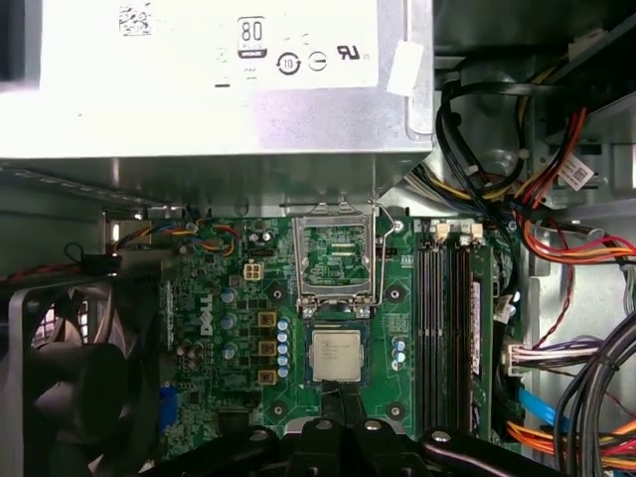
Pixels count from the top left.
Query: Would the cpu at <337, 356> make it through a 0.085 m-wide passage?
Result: yes
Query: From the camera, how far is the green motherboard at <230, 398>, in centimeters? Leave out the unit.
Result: 25.6
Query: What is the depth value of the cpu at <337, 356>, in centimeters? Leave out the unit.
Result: 24.8
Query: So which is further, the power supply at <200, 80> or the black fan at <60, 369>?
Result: black fan
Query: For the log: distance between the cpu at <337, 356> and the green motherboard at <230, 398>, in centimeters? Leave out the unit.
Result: 7.6
